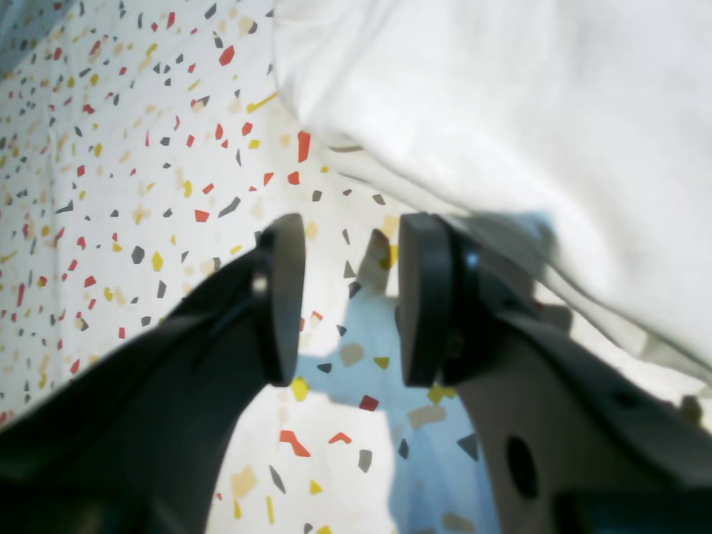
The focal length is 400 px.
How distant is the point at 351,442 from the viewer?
191mm

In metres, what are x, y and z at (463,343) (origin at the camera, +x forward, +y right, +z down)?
(0.093, 0.025, 0.018)

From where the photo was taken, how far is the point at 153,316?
271 millimetres

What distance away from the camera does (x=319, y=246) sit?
217mm

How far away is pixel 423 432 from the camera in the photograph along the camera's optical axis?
0.575 ft

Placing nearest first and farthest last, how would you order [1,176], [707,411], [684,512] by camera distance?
[684,512], [707,411], [1,176]

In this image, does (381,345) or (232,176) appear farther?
(232,176)

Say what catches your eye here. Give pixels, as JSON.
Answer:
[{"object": "T-shirt", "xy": [547, 148]}]

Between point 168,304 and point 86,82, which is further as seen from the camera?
point 86,82

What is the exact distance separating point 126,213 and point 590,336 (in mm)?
309

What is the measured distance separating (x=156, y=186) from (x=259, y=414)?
7.10 inches

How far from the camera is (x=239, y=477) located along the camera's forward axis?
0.22m

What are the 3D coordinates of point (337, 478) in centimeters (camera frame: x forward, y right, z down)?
(19.2, -0.9, 10.2)

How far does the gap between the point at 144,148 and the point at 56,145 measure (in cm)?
13.4

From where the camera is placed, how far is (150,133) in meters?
0.30

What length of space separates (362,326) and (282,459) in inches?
3.26

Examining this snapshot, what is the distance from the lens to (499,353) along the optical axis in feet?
0.26

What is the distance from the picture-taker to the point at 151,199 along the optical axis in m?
0.29
